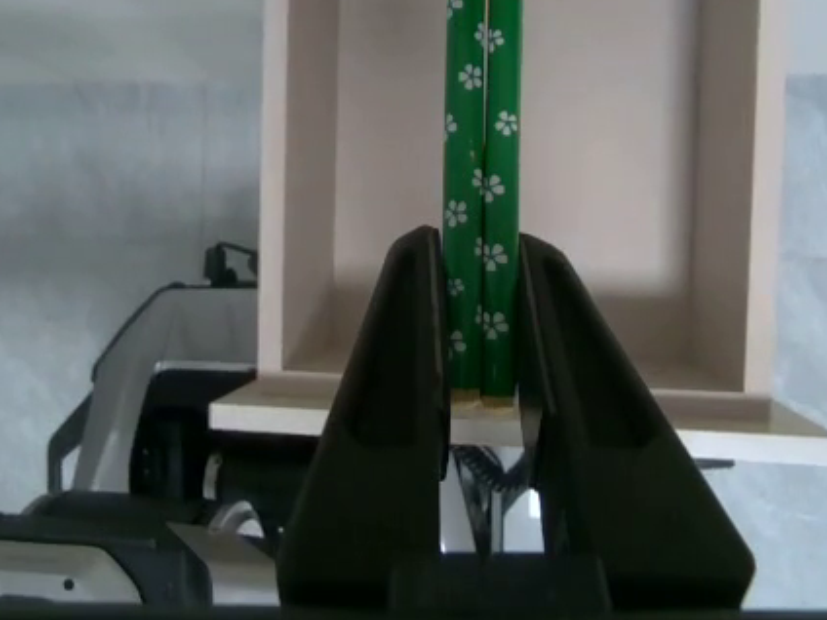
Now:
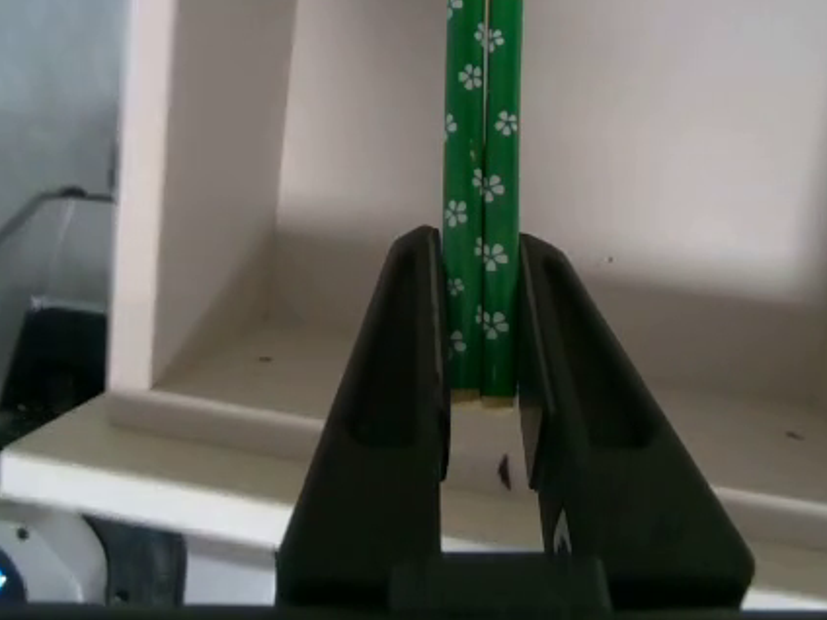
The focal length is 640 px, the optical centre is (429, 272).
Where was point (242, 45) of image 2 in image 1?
[310, 177]
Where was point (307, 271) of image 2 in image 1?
[356, 311]
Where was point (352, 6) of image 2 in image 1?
[369, 143]
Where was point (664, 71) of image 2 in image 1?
[565, 160]
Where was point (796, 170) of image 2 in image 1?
[656, 211]
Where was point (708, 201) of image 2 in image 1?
[605, 236]
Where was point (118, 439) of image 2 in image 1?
[272, 397]
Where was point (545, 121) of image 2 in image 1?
hidden
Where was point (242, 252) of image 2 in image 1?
[317, 300]
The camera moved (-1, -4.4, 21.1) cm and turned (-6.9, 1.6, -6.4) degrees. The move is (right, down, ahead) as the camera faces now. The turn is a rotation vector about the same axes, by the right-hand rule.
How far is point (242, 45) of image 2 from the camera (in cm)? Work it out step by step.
In image 1: (310, 177)
Lens distortion: small
Corrected for the turn = (310, 177) rotated by (6.9, -1.6, 6.4) degrees = (304, 82)
Shift in x = 304 − 242 = 62 px
Pixels from centre = 304 − 429 = -125 px
Depth = (focal length × move right − pixels from centre × move ahead) ÷ shift = (640 × (-1) − (-125) × 21.1) ÷ 62 = (-640 − (-2637.5)) ÷ 62 = 1997.5 ÷ 62 = 32.2 cm
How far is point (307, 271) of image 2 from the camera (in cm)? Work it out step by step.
In image 1: (356, 311)
Lens distortion: small
Corrected for the turn = (356, 311) rotated by (6.9, -1.6, 6.4) degrees = (338, 225)
Shift in y = 225 − 271 = -46 px
Pixels from centre = 225 − 272 = -47 px
Depth = (focal length × move down − pixels from centre × move ahead) ÷ shift = (640 × (-4.4) − (-47) × 21.1) ÷ (-46) = (-2816 − (-991.7)) ÷ (-46) = -1824.3 ÷ (-46) = 39.7 cm
